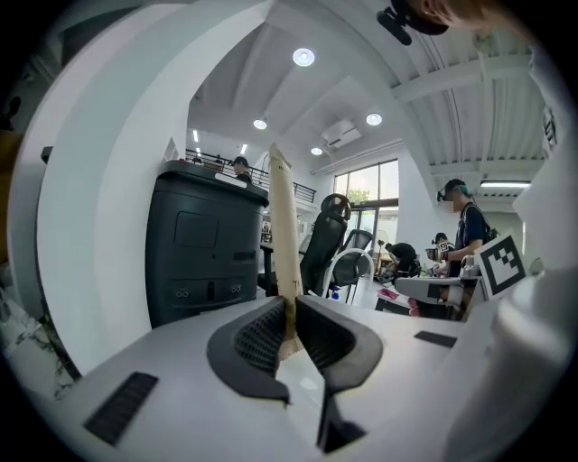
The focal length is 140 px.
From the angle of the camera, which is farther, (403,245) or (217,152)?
(217,152)

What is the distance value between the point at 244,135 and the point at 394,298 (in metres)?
6.215

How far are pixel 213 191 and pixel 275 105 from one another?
17.053 ft

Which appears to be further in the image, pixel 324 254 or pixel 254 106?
pixel 254 106

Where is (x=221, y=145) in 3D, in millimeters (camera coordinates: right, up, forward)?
(-2652, 3437, 4589)

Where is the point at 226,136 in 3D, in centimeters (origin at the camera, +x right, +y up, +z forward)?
(-240.8, 369.6, 439.2)

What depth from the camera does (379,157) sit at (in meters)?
4.035

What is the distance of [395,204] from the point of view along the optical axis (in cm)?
381.2

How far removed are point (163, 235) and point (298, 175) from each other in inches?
247.48

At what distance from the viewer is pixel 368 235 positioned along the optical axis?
4.113ft

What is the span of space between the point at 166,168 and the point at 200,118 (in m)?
5.745

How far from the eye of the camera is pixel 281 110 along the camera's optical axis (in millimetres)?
3818

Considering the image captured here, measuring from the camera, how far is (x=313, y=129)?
4.380 meters

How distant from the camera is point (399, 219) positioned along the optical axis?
11.576ft

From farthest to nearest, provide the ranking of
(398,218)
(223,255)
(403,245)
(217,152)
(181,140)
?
(217,152), (398,218), (403,245), (181,140), (223,255)

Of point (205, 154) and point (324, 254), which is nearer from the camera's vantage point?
point (324, 254)

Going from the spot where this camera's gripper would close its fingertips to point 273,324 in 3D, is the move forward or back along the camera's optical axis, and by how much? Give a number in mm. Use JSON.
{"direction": "back", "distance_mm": 24}

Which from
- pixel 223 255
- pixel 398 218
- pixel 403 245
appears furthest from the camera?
pixel 398 218

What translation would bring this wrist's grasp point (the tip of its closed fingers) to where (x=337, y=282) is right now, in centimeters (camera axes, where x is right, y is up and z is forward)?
(43.1, -40.7, 104.7)

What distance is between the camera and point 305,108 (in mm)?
3587

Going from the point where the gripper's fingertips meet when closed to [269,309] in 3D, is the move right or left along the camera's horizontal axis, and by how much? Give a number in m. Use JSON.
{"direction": "left", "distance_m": 0.021}

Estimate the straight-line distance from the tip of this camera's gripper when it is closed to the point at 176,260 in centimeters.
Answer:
50.5

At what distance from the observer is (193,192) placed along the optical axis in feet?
1.390

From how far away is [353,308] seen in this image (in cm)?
8.0

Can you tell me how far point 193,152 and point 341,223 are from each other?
19.588ft

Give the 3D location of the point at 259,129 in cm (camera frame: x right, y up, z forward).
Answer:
(-112.5, 399.6, 452.9)

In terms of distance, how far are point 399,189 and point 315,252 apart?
456.0 cm
